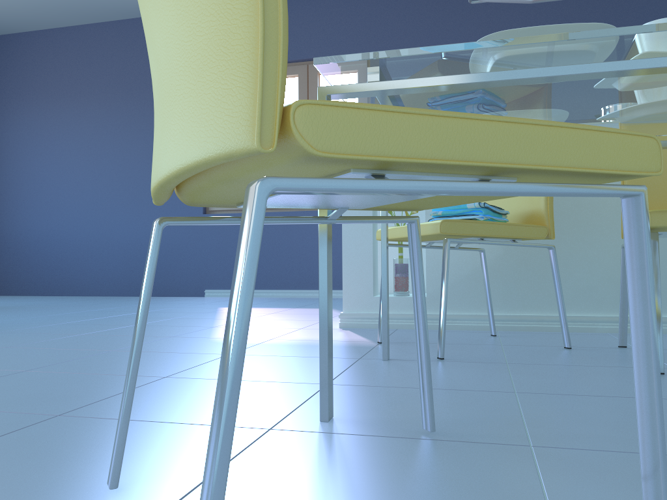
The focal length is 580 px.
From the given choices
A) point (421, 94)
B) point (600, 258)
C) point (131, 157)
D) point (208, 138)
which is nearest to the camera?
point (208, 138)

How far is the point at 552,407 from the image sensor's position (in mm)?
1032

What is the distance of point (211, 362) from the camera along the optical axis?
60.5 inches

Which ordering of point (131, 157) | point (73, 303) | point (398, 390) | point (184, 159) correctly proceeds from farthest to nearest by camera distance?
point (131, 157) > point (73, 303) > point (398, 390) > point (184, 159)

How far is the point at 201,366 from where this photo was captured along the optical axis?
1.49 metres

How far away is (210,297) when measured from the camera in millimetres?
4828

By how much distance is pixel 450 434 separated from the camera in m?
0.87

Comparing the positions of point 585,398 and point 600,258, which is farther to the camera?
point 600,258

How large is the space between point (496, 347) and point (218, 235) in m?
3.51

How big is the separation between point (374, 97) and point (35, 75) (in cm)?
537

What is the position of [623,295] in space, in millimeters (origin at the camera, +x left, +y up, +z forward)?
(-868, -138, 1732)

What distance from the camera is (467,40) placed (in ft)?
14.7

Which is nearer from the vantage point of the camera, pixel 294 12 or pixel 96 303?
pixel 96 303

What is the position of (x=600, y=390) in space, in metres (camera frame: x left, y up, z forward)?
(-0.54, -0.28, 1.17)

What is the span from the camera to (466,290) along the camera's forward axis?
228cm

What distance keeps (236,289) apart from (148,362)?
4.19 ft

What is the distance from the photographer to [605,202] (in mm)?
2164

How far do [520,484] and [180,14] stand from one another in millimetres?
613

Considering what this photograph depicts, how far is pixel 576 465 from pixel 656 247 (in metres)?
0.81

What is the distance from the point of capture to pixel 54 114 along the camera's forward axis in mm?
5369

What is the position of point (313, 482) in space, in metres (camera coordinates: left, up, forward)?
(0.02, -0.27, 0.68)

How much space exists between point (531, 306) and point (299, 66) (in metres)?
3.32

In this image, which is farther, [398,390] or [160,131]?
[398,390]
